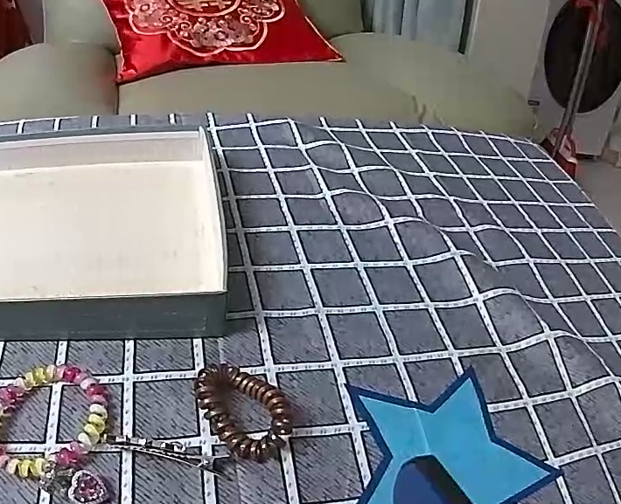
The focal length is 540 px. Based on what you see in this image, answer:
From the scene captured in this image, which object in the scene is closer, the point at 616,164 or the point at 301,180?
the point at 301,180

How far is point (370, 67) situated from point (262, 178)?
61.8cm

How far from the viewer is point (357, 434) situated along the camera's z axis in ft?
0.89

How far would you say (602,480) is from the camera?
27.0cm

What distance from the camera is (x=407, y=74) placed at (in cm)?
96.0

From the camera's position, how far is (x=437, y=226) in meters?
0.44

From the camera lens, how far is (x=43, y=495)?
21.0cm

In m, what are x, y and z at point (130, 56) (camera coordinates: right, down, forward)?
(-0.311, -0.369, 0.909)

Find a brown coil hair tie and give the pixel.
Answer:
(243, 413)

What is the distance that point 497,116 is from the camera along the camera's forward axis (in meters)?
0.89

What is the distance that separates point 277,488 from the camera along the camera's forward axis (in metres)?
0.24

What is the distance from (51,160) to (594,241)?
50.7 centimetres

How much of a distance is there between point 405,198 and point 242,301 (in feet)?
0.65

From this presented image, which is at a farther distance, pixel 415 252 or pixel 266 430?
pixel 415 252

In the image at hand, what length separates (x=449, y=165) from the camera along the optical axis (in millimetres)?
534

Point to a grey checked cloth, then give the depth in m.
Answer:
(399, 272), 0.383 m

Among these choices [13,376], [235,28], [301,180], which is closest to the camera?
[13,376]

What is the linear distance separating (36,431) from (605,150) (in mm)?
2443

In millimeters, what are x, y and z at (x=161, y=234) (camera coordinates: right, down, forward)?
(-106, -13, 374)
